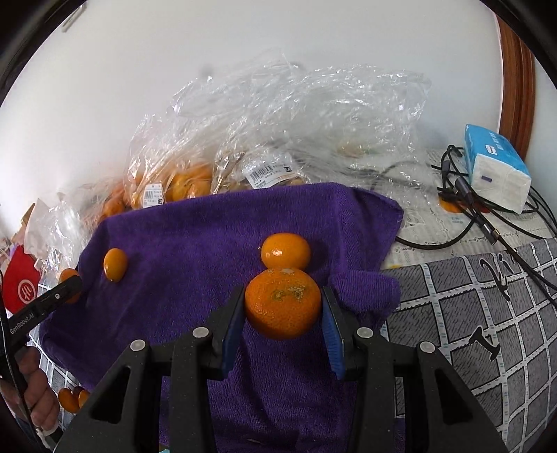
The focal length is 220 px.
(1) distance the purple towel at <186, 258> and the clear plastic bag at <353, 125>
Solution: 233 millimeters.
